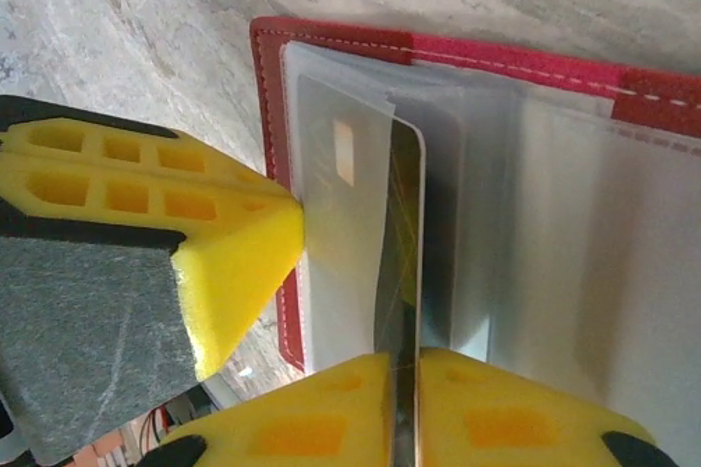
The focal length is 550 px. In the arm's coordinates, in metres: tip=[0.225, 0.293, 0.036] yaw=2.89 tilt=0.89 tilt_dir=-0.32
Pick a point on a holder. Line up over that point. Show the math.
Holder: at (535, 64)
Spot straight below the gripper: (403, 375)
Gap right in the picture ≈ 0.008 m
Gap up in the picture ≈ 0.052 m
Picture right, in the arm's axes = (cos(yaw), sin(yaw)) = (cos(2.89), sin(2.89)) = (-0.969, 0.249)
Picture up, in the arm's axes = (-sin(yaw), cos(yaw)) = (-0.249, -0.969)
Move = gap right × picture right + gap up × picture up = 0.008 × (-0.969, 0.249) + 0.052 × (-0.249, -0.969) = (-0.021, -0.048) m
Goal = tip + move = (0.225, 0.293) + (-0.021, -0.048) = (0.204, 0.245) m
Length of the move = √((-0.021)² + (-0.048)²) = 0.052 m
Already lined up (within 0.02 m)? 0.052 ≥ 0.02, so no
